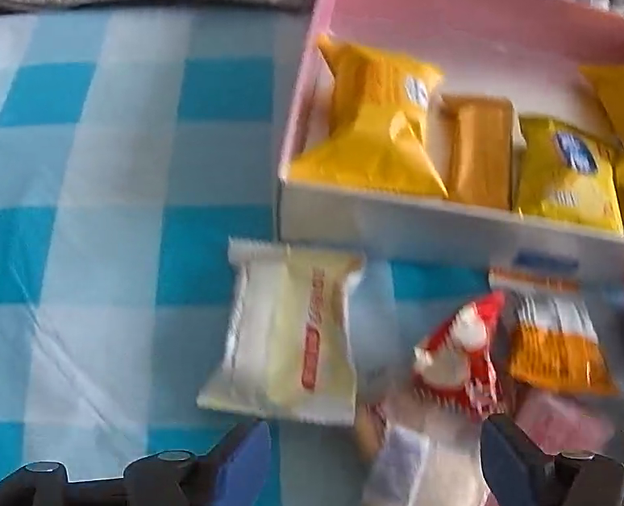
Checking: how far is the cream pack @ [288, 344] from my camera right now?
25.6 centimeters.
how far is it the cream pack @ [288, 344] to the orange pack @ [555, 346]
11.5 centimeters.
Checking: how far is the gold bar @ [476, 149] from my camera right now?
31.2 centimeters.
Is the blue-label pack @ [569, 167] nearer the camera than the orange pack @ [555, 346], or is it the reverse?
The orange pack.
